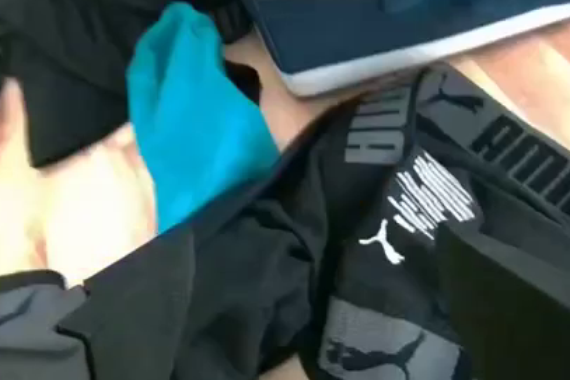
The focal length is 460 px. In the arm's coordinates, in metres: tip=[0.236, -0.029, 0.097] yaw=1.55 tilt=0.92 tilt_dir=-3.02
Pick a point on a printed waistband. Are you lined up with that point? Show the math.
Printed waistband: at (500, 140)
Where the gripper would land, going straight down: (342, 309)
Offset right in the image ≈ 0.083 m
Offset up in the image ≈ 0.086 m
Image right, in the arm's axes = (cos(yaw), sin(yaw)) = (cos(1.55), sin(1.55)) = (0.021, 1.000)
Image up, in the arm's axes = (-sin(yaw), cos(yaw)) = (-1.000, 0.021)
Move = offset right · image right + offset up · image up = 0.083 · (0.021, 1.000) + 0.086 · (-1.000, 0.021) = (-0.084, 0.085) m
New position = tip + move = (0.236, -0.029) + (-0.084, 0.085) = (0.152, 0.056) m
Distance to move = √((-0.084)² + 0.085²) = 0.120 m
Lined up (within 0.02 m)? 0.120 ≥ 0.02, so no
